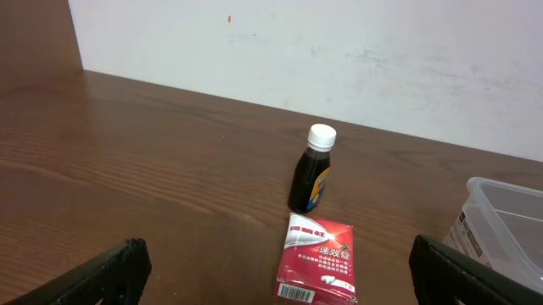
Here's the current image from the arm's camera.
Exercise: find the lateral displacement from the fingertips to the red packet at x=318, y=259.
right: 4.1 cm
Which way, and how far, should the hand shift sideways to be centered on the dark white-capped bottle at x=311, y=169?
right: 4.4 cm
Along the approach direction, how far is the dark white-capped bottle at x=311, y=169 past the fingertips?
20.9 cm
Estimate how much forward motion is left before the fingertips draw level with the red packet at x=318, y=259.
11.3 cm
